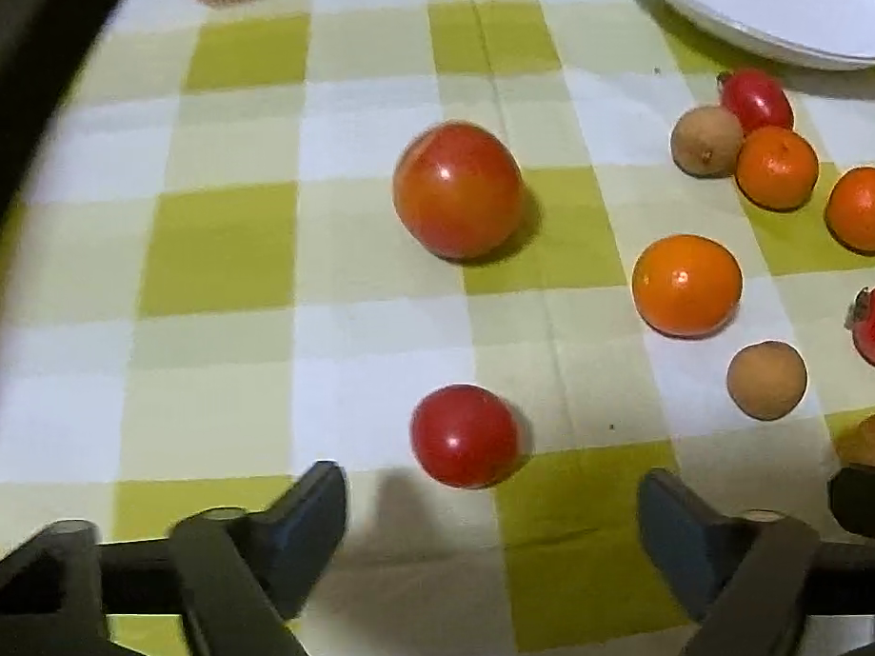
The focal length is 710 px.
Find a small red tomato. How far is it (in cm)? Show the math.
Position in the image: (464, 437)
Edges: (409, 437), (525, 437)
Apparent size = 525 − 409 = 116 px
Actual size ≈ 3.1 cm
Distance = focal length × actual size / apparent size = 710 × 3.1 / 116 = 19.0 cm
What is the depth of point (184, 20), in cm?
30.6
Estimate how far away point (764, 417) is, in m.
0.21
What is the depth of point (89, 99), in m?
0.27
